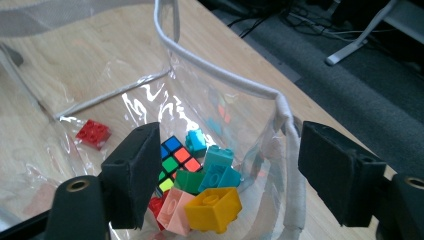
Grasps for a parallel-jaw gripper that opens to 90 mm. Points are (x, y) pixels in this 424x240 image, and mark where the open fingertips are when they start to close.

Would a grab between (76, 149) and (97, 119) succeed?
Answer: Yes

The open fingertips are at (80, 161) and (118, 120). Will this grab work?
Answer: Yes

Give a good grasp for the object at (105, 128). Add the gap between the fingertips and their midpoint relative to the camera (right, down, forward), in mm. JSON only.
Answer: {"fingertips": [[78, 129], [111, 144]], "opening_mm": 54, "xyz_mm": [-166, 24, 309]}

